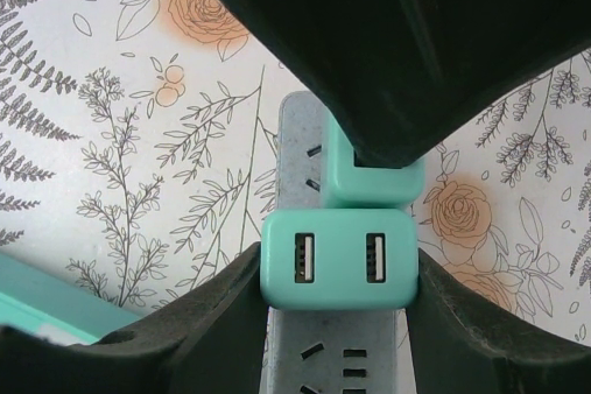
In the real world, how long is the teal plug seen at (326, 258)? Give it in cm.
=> 3.9
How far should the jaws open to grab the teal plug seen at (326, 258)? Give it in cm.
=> 2.5
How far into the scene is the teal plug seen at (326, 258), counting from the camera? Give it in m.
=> 0.114
